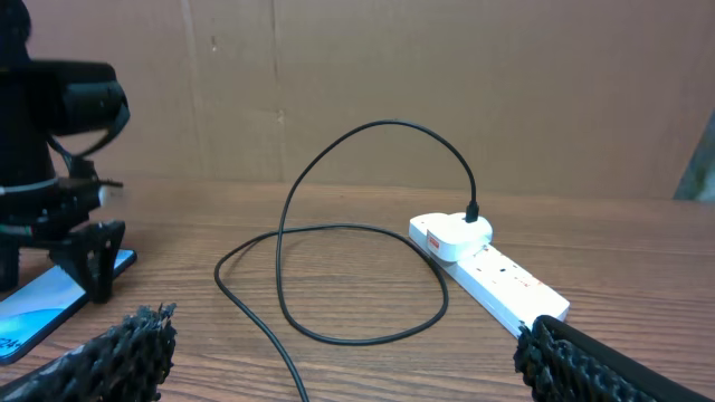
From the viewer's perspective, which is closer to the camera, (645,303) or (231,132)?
(645,303)

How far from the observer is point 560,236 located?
48.9cm

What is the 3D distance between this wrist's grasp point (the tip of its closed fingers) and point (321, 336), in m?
0.25

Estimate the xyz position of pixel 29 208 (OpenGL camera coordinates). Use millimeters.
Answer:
(-278, -7, -308)

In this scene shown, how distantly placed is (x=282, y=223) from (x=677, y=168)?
2.059 ft

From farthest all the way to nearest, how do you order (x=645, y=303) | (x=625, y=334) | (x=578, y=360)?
(x=645, y=303) → (x=625, y=334) → (x=578, y=360)

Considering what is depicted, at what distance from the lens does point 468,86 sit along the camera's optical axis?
0.56 m

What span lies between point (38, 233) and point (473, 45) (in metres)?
0.56

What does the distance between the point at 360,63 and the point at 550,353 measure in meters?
0.53

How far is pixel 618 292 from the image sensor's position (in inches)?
15.27

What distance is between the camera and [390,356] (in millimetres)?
309

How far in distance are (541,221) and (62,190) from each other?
580mm

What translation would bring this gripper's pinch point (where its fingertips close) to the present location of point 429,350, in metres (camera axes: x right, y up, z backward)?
(0.066, -0.097, -0.221)

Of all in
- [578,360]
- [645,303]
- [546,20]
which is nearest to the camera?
[578,360]

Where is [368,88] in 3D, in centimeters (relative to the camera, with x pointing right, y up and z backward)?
(2.2, 17.5, -57.2)

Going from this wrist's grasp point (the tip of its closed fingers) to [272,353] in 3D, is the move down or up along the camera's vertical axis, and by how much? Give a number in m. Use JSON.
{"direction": "down", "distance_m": 0.098}

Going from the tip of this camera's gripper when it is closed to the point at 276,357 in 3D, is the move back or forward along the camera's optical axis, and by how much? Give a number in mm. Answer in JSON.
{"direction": "forward", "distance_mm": 212}

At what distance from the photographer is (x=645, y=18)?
49.5 centimetres

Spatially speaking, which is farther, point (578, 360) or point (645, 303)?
point (645, 303)

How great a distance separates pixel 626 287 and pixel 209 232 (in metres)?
0.51

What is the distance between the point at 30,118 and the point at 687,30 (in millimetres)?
772

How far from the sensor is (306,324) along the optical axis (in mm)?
342

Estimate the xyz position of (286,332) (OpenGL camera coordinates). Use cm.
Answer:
(-6.2, -12.2, -33.3)

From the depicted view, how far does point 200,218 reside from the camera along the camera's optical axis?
1.722ft

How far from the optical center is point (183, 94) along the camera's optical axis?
60.2 cm

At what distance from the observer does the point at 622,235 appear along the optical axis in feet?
1.62

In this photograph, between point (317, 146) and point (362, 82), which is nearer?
point (362, 82)
